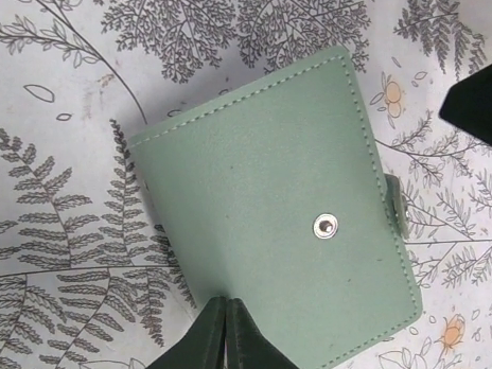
- Say how far the holder at 269,203 is from the metal snap at 324,226. [inches]
= 0.9
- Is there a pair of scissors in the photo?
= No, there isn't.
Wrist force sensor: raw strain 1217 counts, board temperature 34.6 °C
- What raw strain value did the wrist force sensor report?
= The wrist force sensor reported a raw strain of 1217 counts.
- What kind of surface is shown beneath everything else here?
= It is a pale surface with a printed pattern of leaves and flowers.
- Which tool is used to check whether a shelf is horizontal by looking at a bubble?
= A spirit level
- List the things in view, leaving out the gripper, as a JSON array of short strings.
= ["flat green stitched case", "metal snap", "leaf-patterned surface"]
